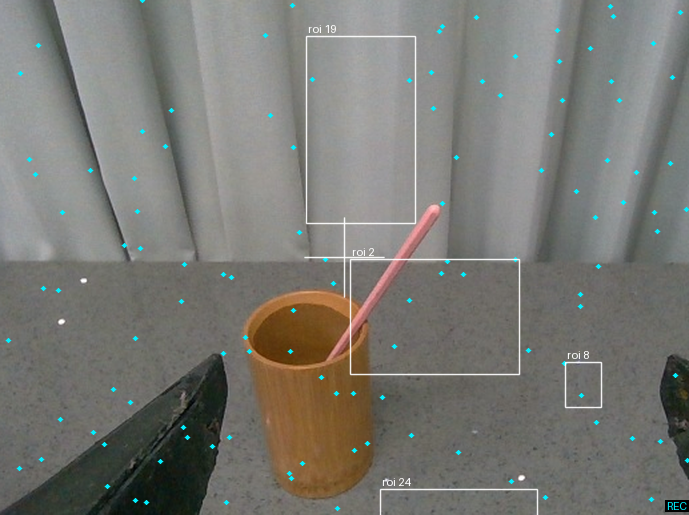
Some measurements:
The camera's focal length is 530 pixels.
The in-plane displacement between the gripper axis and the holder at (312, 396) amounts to 0.056 m to the left and 0.171 m down.
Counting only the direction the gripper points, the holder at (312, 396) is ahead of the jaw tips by 0.161 m.
